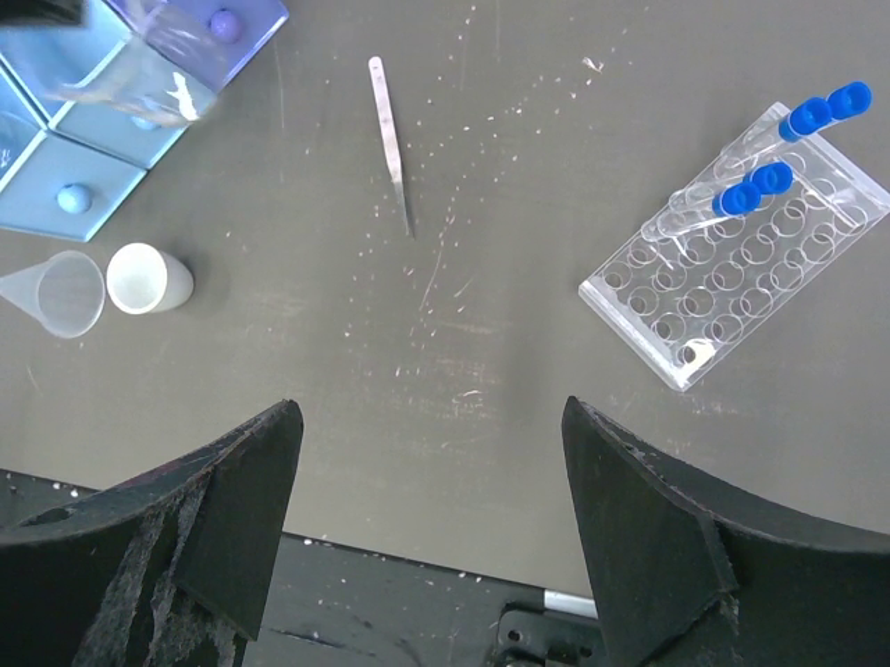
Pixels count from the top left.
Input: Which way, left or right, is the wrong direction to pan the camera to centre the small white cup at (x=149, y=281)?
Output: right
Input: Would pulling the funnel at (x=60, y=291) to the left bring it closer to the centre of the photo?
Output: no
